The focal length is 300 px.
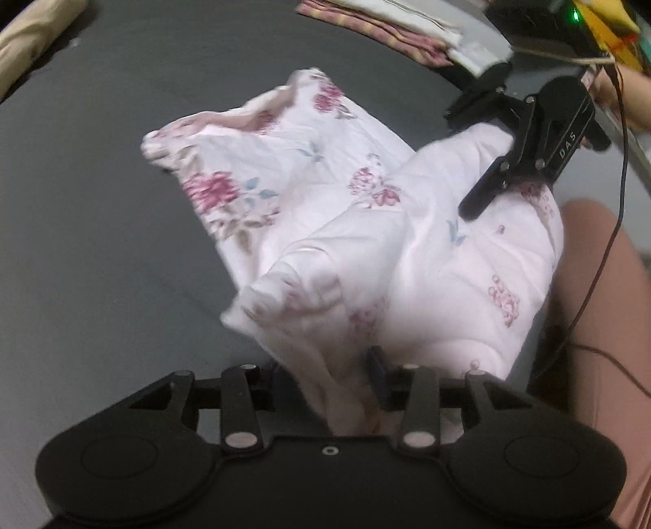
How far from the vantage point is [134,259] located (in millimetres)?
170

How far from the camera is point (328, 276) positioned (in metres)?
0.142

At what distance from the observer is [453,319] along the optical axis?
0.164 metres

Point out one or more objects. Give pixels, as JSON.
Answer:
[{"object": "beige roll", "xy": [32, 36]}, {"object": "black cable", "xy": [623, 162]}]

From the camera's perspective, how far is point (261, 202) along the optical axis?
180 millimetres

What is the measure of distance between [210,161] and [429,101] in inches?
12.45

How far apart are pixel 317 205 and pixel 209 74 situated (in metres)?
0.225

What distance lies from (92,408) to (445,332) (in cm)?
21.7

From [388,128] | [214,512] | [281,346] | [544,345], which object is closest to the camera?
[214,512]

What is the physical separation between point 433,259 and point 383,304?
1.75 inches

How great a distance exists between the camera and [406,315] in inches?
6.40

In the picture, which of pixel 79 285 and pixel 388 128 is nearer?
pixel 79 285

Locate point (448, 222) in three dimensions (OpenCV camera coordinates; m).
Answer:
(0.074, -0.037, 0.185)

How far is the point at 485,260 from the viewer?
7.08 inches

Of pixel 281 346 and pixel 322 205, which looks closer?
pixel 281 346

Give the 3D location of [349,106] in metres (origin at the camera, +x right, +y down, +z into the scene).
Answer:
(0.017, -0.179, 0.277)

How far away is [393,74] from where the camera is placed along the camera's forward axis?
1.151 ft

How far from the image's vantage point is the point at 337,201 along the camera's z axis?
21.8 cm
